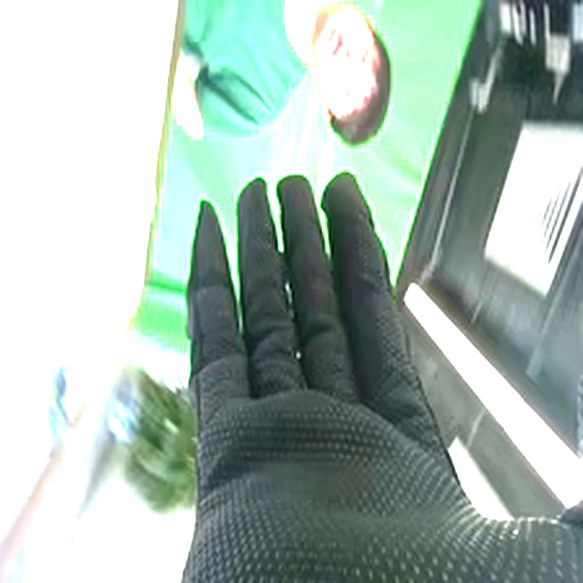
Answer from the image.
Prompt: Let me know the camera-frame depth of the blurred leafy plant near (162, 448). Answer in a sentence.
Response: Its depth is about 1.895m.

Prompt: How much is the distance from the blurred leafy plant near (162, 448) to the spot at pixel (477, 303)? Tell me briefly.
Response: About 2.236m, straight-line.

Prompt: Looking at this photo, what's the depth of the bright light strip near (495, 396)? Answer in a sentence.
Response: The depth is 1.753m.

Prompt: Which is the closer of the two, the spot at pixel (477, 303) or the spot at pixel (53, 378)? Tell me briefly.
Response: The spot at pixel (53, 378), I think.

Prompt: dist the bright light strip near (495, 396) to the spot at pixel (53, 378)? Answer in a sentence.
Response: That's roughly 2.095m.

